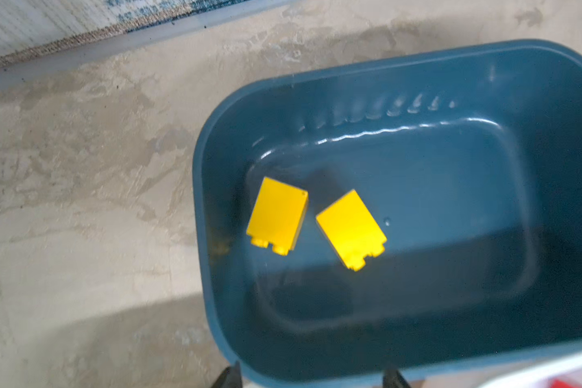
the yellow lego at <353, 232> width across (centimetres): 3.2
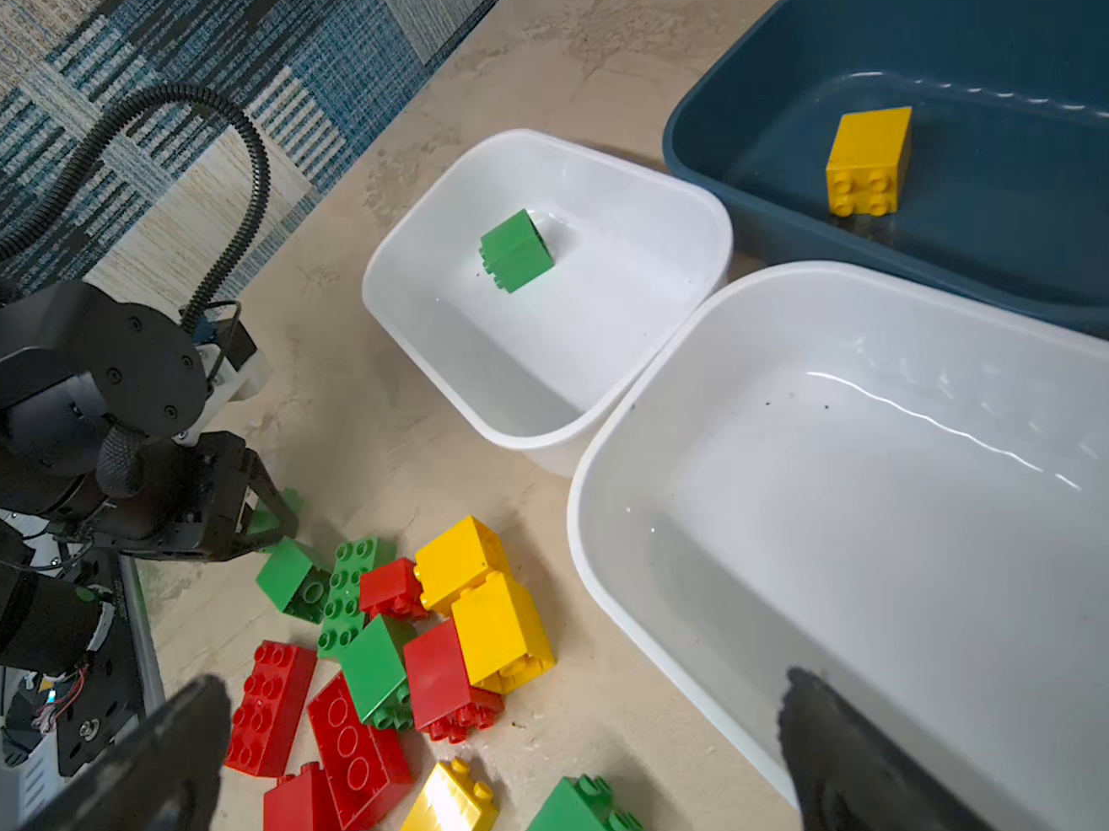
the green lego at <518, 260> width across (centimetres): 4.4
